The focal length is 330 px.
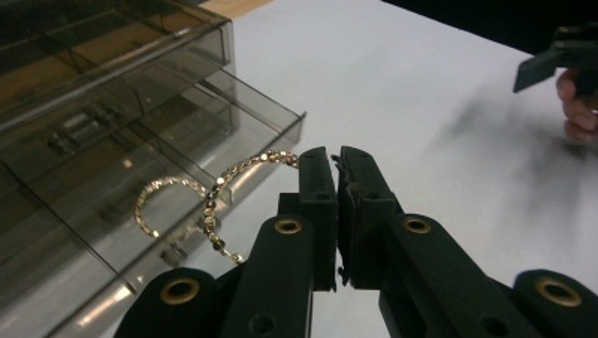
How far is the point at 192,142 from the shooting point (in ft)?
0.829

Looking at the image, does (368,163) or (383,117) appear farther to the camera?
(383,117)

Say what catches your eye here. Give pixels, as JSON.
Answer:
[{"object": "gold bead bracelet", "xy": [232, 171]}]

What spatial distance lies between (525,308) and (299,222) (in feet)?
0.146

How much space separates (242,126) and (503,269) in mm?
242

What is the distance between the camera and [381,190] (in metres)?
0.081

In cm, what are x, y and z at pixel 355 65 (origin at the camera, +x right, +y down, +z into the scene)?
(6.7, -12.5, 38.8)

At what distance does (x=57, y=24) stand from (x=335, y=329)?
295 mm

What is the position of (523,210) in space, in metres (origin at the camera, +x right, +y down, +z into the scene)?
(0.190, 0.035, 0.270)

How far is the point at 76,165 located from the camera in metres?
0.179

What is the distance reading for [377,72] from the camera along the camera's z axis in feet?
1.255

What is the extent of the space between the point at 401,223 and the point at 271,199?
0.619 ft

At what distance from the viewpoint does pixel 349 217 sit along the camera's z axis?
0.082 metres

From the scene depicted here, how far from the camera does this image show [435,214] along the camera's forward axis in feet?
0.854

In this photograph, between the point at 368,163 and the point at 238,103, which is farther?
the point at 238,103

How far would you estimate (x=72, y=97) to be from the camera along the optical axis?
6.27 inches

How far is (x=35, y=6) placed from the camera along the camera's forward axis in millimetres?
232
